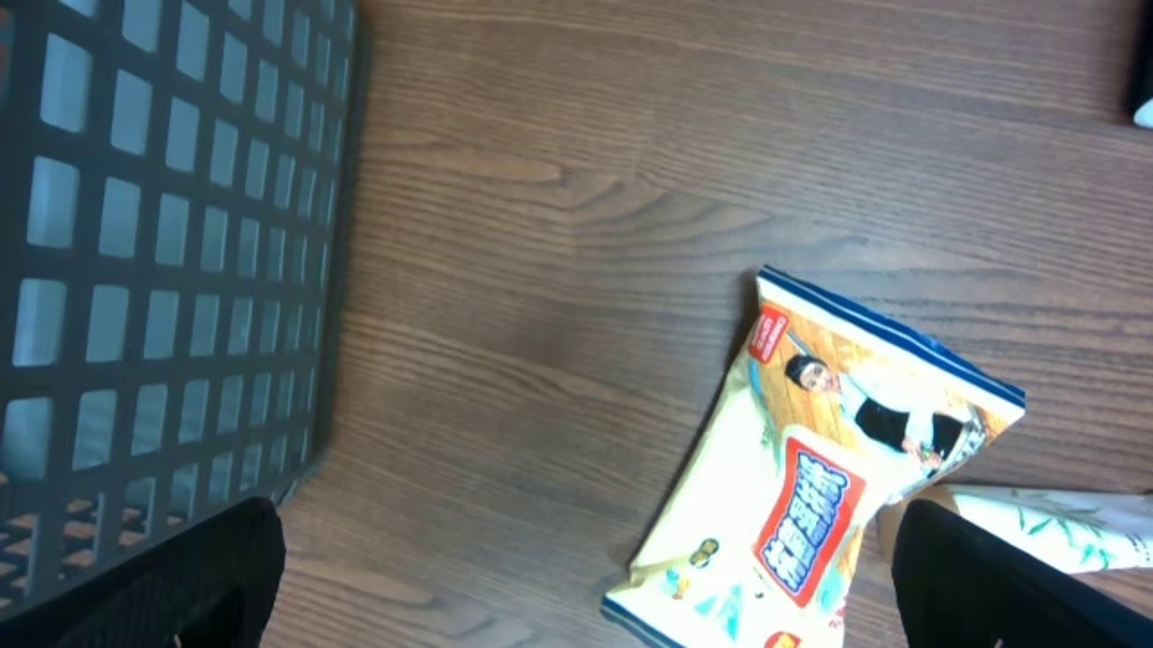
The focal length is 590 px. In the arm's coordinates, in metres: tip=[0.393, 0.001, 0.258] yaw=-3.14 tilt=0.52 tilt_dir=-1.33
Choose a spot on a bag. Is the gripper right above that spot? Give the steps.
Bag: at (854, 413)
Going straight down, the gripper lands at: (634, 399)
Gap right in the image ≈ 0.108 m
Gap up in the image ≈ 0.001 m
Image right, in the arm's axes = (cos(yaw), sin(yaw)) = (cos(-3.14), sin(-3.14)) = (-1.000, -0.002)
Image up, in the arm's axes = (-sin(yaw), cos(yaw)) = (0.002, -1.000)
Move = gap right * image right + gap up * image up = 0.108 * (-1.000, -0.002) + 0.001 * (0.002, -1.000) = (-0.108, -0.001) m
Target = tip + move = (0.393, 0.001) + (-0.108, -0.001) = (0.285, 0.000) m
Distance to move = sqrt((-0.108)^2 + (-0.001)^2) = 0.108 m
Lined up (within 0.02 m)? 0.108 >= 0.02, so no
